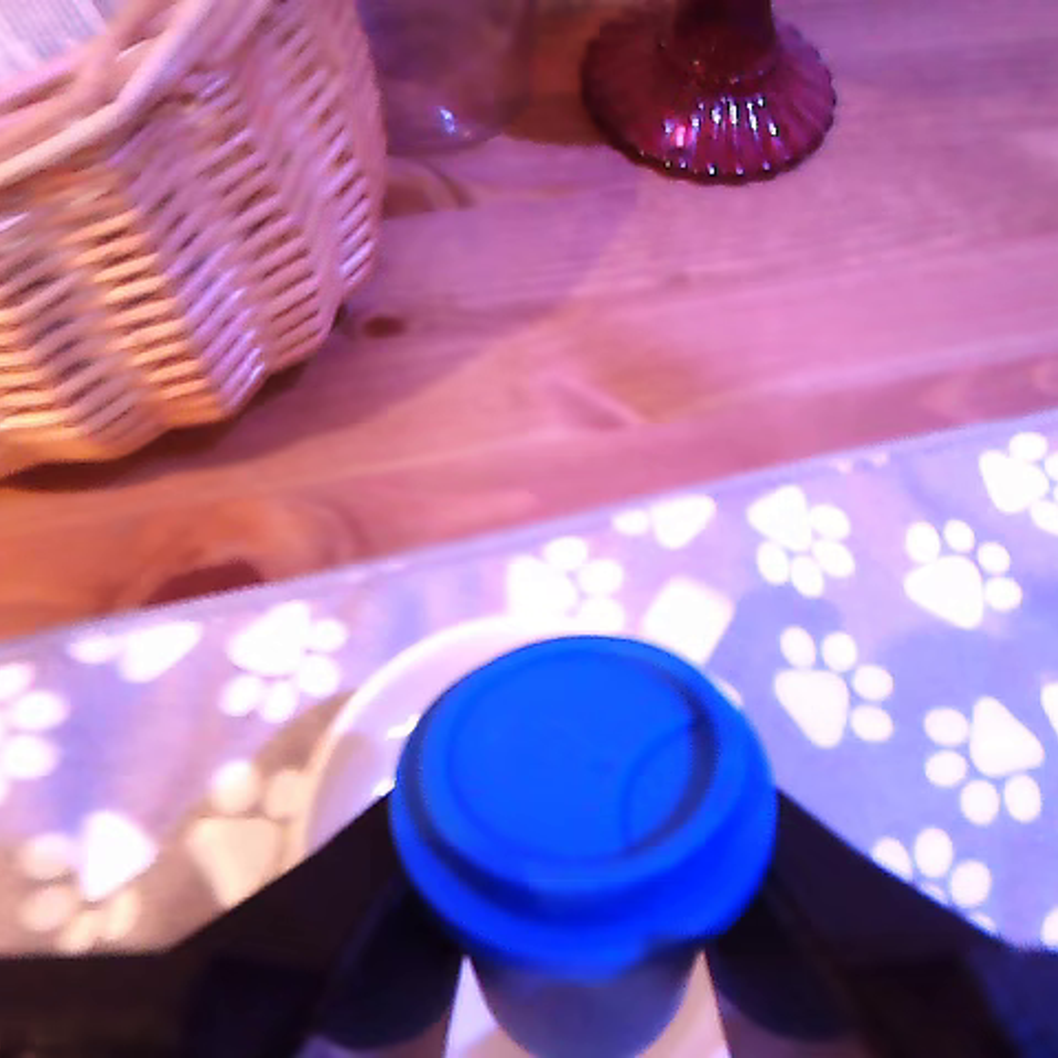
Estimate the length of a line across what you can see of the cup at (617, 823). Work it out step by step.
Physical span ≈ 3.2 cm
Edges: (450, 927), (756, 739)
Apparent span = √((756 − 450)² + (927 − 739)²) = 359 px
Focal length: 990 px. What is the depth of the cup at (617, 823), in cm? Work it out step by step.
Distance from the camera = focal length × physical span ÷ apparent span = 990 × 3.2 ÷ 359 = 8.8 cm
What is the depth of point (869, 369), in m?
0.31
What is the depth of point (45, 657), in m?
0.24
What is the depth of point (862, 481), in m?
0.29
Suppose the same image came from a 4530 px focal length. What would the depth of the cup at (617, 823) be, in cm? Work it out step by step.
Distance from the camera = focal length × physical span ÷ apparent span = 4530 × 3.2 ÷ 359 = 40.4 cm
